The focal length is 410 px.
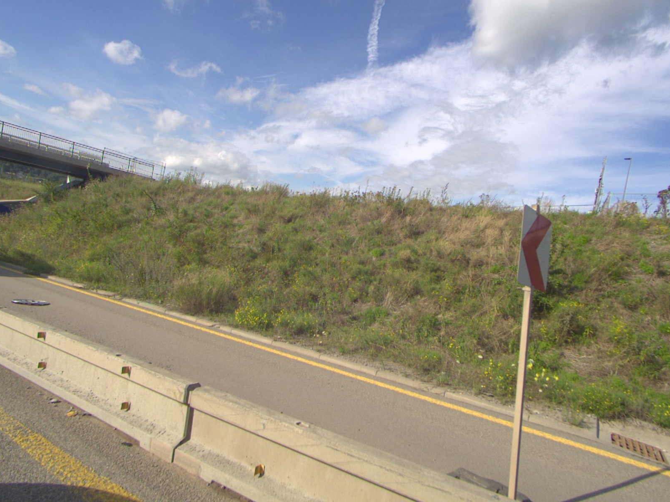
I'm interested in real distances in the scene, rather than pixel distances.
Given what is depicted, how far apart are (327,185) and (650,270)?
498 inches

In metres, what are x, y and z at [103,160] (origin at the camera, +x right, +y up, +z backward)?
(-21.37, 8.01, -39.22)

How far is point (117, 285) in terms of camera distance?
1118 centimetres

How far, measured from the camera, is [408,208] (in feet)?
51.1

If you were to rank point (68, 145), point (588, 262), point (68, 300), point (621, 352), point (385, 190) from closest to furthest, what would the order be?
point (621, 352)
point (68, 300)
point (588, 262)
point (385, 190)
point (68, 145)

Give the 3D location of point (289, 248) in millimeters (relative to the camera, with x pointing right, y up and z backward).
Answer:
(-1499, 73, -13781)

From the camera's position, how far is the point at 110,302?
9101mm

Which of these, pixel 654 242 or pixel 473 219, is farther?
pixel 473 219

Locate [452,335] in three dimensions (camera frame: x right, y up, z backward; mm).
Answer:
(2454, -1687, -8453)

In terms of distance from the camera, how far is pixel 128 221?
66.9 feet

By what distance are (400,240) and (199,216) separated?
9.44m

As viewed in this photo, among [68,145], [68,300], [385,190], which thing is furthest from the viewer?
[68,145]

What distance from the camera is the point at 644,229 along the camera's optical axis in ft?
35.9

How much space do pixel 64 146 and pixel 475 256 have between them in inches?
1508

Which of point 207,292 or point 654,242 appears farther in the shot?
point 654,242

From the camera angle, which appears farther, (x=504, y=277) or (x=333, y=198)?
(x=333, y=198)

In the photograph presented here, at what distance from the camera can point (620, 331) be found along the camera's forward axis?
7257mm

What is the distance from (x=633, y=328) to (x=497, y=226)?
15.8 feet

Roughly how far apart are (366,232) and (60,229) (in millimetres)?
13528

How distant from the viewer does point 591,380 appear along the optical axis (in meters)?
6.56

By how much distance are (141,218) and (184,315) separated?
14157mm

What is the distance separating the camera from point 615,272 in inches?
368

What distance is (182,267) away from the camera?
13066 mm
